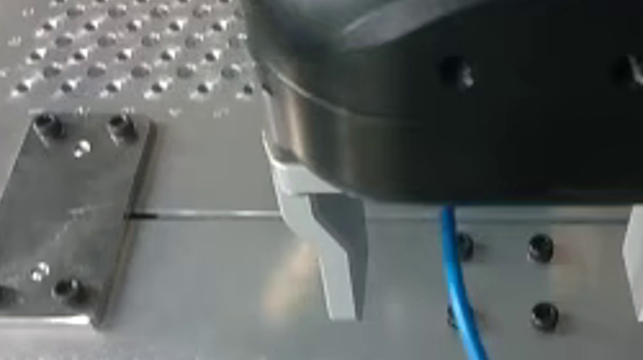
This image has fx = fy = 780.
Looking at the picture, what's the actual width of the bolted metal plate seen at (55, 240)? Somewhere near 5.3 cm.
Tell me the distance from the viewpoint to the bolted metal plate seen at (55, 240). 29.5 cm from the camera.
